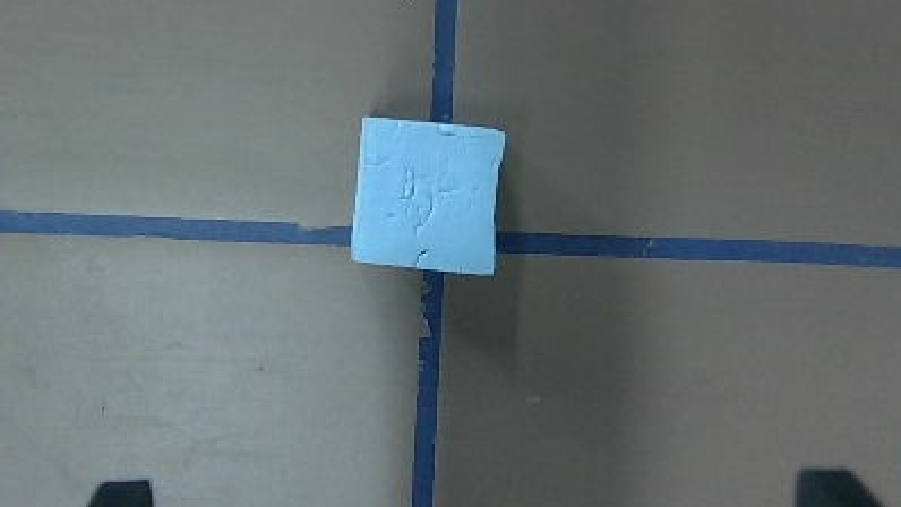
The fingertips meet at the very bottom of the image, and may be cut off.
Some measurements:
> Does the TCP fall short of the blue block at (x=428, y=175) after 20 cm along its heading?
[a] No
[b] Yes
b
